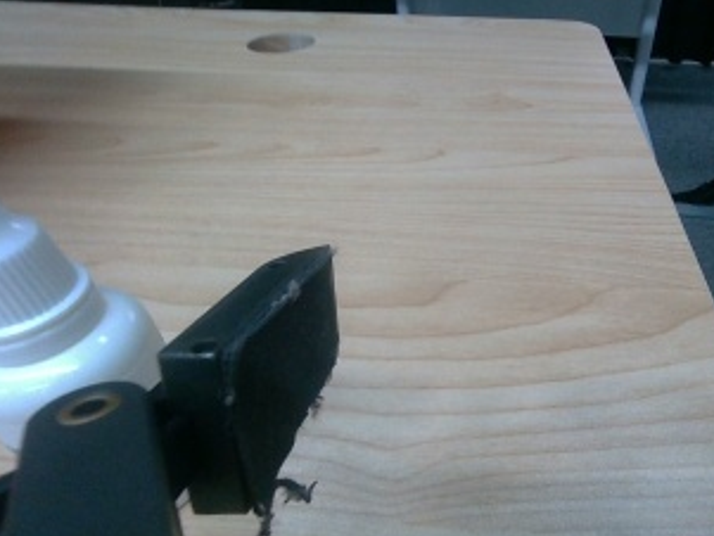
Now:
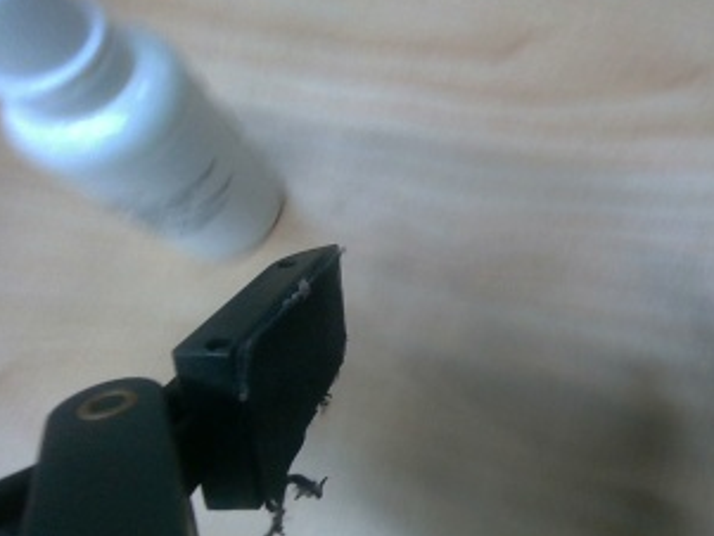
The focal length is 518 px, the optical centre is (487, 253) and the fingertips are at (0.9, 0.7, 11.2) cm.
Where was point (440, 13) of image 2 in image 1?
[371, 278]
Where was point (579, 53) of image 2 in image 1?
[492, 296]
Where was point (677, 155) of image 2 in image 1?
[592, 363]
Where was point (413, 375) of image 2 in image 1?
out of view
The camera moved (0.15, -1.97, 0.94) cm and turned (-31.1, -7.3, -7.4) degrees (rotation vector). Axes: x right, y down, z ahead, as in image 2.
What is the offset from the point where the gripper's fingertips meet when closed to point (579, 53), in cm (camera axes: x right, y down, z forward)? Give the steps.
Same point in image 1: (492, 296)
Lens distortion: small
Without the rotation = (492, 296) rotated by (31.1, 7.3, 7.4) degrees = (578, 1)
Shift in y = 1 - 53 = -52 px
Pixels from centre = 1 - 253 = -252 px
Depth = (focal length * move down - pixels from centre * move ahead) / shift = (518 * (-1.97) - (-252) * 0.94) / (-52) = (-1020.46 - (-236.88)) / (-52) = -783.58 / (-52) = 15.1 cm
Right of the camera = (x - centre x) * depth / focal length = (579 - 487) * 15.1 / 518 = 2.7 cm
Down from the camera = (y - centre y) * depth / focal length = (53 - 253) * 15.1 / 518 = -5.8 cm
From the fingertips = (right, down, depth) - fingertips = (2.7, -5.8, 15.1) - (0.9, 0.7, 11.2) = (1.8, -6.5, 3.9) cm
Between the fingers? no
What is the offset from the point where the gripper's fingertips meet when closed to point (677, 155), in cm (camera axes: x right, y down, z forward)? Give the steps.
Same point in image 1: (592, 363)
Lens distortion: small
Without the rotation = (592, 363) rotated by (31.1, 7.3, 7.4) degrees = (671, 91)
Shift in y = 91 - 155 = -64 px
Pixels from centre = 91 - 253 = -162 px
Depth = (focal length * move down - pixels from centre * move ahead) / shift = (518 * (-1.97) - (-162) * 0.94) / (-64) = (-1020.46 - (-152.28)) / (-64) = -868.18 / (-64) = 13.6 cm
Right of the camera = (x - centre x) * depth / focal length = (677 - 487) * 13.6 / 518 = 5.0 cm
Down from the camera = (y - centre y) * depth / focal length = (155 - 253) * 13.6 / 518 = -2.6 cm
From the fingertips = (right, down, depth) - fingertips = (5.0, -2.6, 13.6) - (0.9, 0.7, 11.2) = (4.1, -3.3, 2.4) cm
Between the fingers? no
